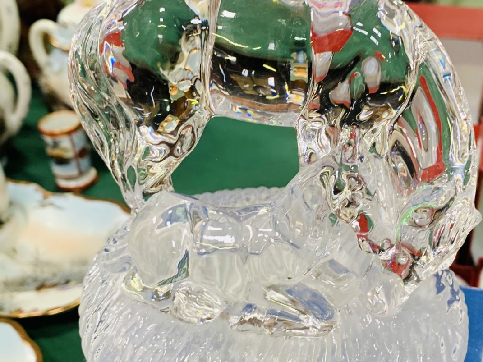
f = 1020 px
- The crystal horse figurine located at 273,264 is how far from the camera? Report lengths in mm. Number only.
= 324
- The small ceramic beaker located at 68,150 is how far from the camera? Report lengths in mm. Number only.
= 513
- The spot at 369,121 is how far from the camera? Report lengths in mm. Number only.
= 307
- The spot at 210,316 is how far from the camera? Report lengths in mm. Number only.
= 323
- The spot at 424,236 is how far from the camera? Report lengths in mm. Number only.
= 312
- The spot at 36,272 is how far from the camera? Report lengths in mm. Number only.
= 453
